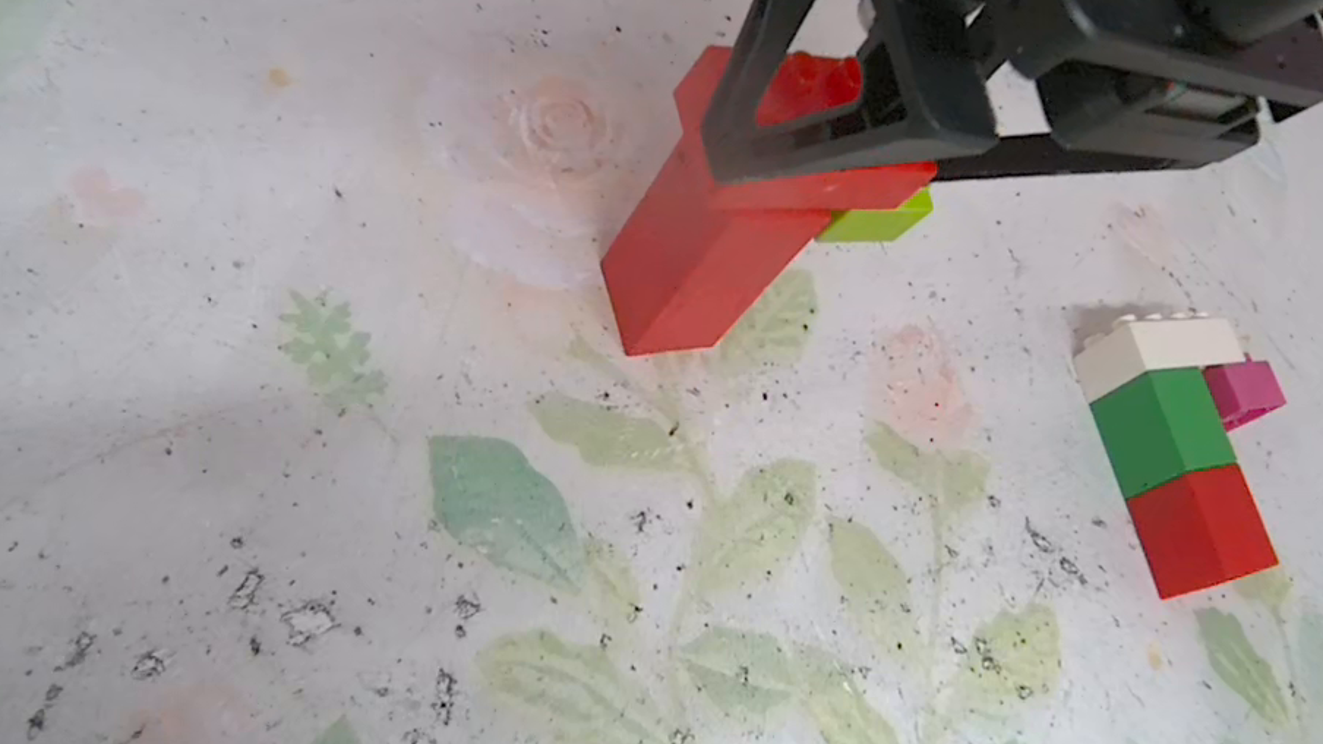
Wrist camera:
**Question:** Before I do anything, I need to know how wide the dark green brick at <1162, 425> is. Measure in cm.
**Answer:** approx. 4.3 cm

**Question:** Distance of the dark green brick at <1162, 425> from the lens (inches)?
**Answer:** approx. 14.8 in

